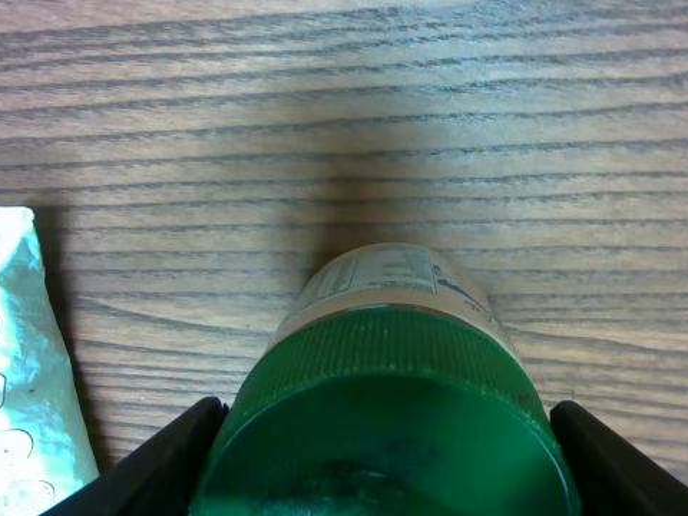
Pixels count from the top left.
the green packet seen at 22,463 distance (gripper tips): 12.4 centimeters.
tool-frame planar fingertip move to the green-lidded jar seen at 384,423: Left: 0.2 centimeters, then up: 2.0 centimeters.
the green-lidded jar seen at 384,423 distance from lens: 6.9 centimeters.
